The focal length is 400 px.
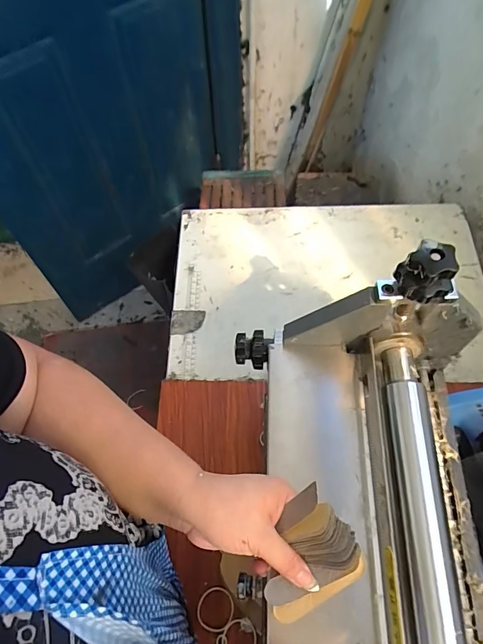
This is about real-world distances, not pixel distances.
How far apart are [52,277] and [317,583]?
1431 millimetres

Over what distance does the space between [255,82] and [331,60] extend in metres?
0.285

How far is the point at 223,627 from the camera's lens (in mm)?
468

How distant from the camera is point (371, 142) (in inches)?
60.11

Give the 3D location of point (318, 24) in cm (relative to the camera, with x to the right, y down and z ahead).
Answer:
(24.3, -93.2, 140.2)

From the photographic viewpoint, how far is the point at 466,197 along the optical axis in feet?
2.991

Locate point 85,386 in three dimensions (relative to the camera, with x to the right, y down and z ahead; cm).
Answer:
(-14.4, 6.0, 36.3)

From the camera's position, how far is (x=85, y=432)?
12.56 inches

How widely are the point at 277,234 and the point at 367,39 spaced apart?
88.0cm

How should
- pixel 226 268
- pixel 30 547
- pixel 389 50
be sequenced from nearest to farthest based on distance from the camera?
1. pixel 30 547
2. pixel 226 268
3. pixel 389 50

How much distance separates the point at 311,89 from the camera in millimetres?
1424

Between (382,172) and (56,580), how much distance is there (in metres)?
1.435

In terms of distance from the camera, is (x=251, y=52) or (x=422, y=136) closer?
(x=422, y=136)

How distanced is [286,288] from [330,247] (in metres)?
0.124

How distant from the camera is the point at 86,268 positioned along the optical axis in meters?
1.504

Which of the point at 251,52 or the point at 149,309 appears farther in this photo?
the point at 149,309

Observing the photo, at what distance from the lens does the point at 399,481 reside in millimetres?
351

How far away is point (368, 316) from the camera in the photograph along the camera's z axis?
1.310 ft

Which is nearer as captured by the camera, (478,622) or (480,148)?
(478,622)

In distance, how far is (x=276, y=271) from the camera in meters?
0.778

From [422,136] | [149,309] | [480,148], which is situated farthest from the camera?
[149,309]

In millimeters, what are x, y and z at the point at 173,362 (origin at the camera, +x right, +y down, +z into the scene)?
(-116, 72, 679)

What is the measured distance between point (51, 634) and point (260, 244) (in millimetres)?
717
